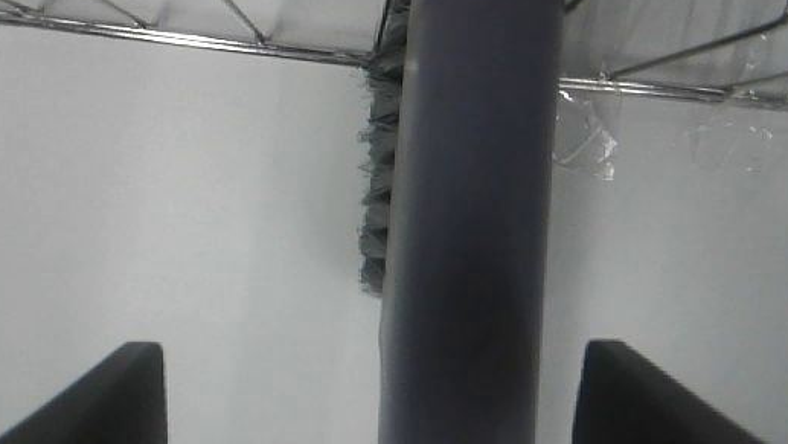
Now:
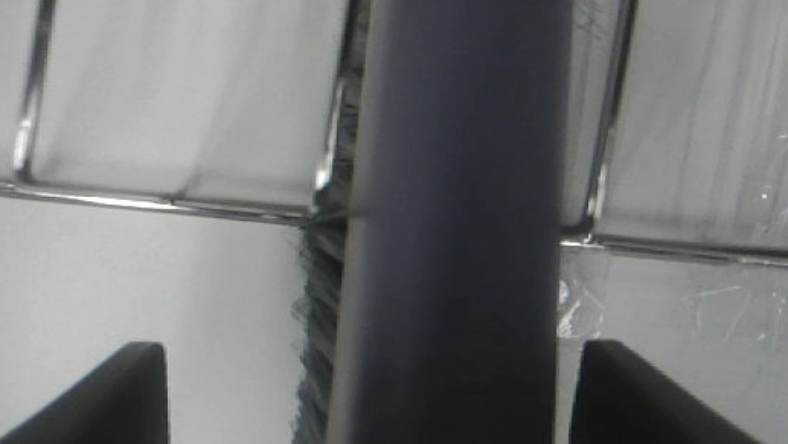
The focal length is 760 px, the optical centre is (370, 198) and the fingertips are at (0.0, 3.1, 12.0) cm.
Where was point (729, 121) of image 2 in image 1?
out of view
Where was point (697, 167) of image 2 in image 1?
[701, 18]
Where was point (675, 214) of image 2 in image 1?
[681, 59]
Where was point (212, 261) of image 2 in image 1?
[295, 98]
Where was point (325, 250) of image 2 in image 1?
[383, 92]
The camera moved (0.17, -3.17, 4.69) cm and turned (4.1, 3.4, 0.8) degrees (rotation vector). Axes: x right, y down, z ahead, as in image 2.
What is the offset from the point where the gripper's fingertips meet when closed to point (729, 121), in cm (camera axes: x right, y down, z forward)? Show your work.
In image 1: out of view, so can't triangulate
Depth ~ 20.7 cm
Right of the camera = (x - centre x) * depth / focal length = (729 - 370) * 20.7 / 760 = 9.8 cm
Down from the camera = (y - centre y) * depth / focal length = (121 - 198) * 20.7 / 760 = -2.1 cm
From the fingertips = (right, down, depth) - fingertips = (9.8, -2.1, 20.7) - (0.0, 3.1, 12.0) = (9.8, -5.2, 8.7) cm
Is that point where the fingertips would close? no
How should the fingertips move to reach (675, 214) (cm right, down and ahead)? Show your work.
In image 1: (681, 59)
Lens distortion: small
With the camera's turn undone = (681, 59) rotated by (-4.1, -3.4, -0.8) degrees = (625, 113)
Shift in y = 113 - 214 = -101 px
Pixels from centre = 113 - 198 = -85 px
Depth = (focal length * move down - pixels from centre * move ahead) / shift = (760 * (-3.17) - (-85) * 4.69) / (-101) = (-2409.2 - (-398.65)) / (-101) = -2010.55 / (-101) = 19.9 cm
Right of the camera = (x - centre x) * depth / focal length = (675 - 370) * 19.9 / 760 = 8.0 cm
Down from the camera = (y - centre y) * depth / focal length = (214 - 198) * 19.9 / 760 = 0.4 cm
From the fingertips = (right, down, depth) - fingertips = (8.0, 0.4, 19.9) - (0.0, 3.1, 12.0) = (8.0, -2.7, 7.9) cm
Is that point where the fingertips would close? no
